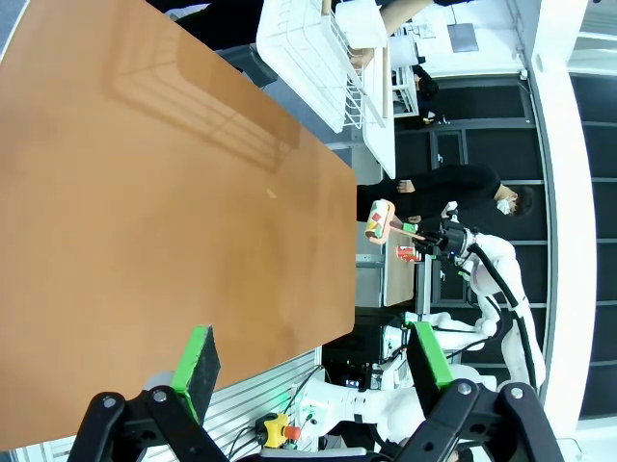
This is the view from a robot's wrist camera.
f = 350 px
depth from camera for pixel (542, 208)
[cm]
309.4 cm.
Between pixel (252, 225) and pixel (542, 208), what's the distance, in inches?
139.0 in.
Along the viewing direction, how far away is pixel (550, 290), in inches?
115.0 in.
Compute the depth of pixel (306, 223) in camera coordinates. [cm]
92.5 cm.
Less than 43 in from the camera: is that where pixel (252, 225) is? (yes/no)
Yes.
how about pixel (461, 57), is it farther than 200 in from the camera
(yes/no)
No.
